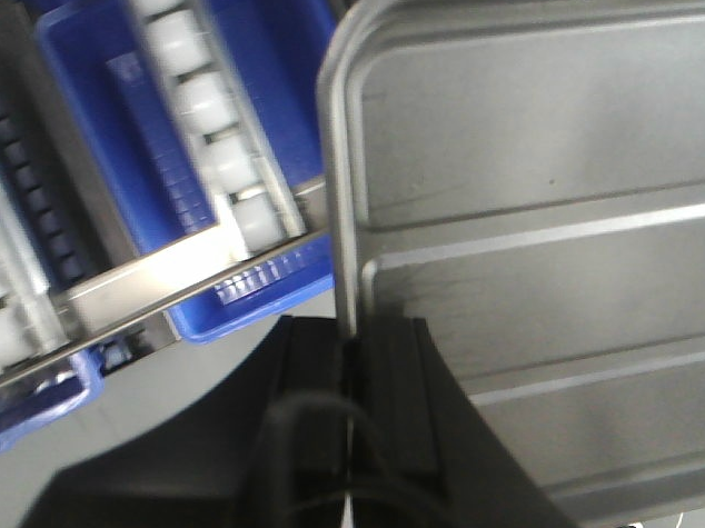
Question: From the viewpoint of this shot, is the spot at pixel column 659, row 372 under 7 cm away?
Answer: nope

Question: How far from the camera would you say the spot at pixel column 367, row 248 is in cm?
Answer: about 12.7 cm

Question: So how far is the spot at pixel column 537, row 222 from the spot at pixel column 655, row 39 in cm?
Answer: about 4.8 cm

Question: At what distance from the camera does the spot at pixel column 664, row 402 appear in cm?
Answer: about 16.2 cm

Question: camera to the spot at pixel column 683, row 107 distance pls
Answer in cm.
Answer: about 13.9 cm

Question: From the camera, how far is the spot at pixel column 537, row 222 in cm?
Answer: about 14.2 cm

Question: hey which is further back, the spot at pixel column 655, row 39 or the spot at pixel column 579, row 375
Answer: the spot at pixel column 579, row 375

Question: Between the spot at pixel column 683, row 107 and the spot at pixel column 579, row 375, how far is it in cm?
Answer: about 7.5 cm

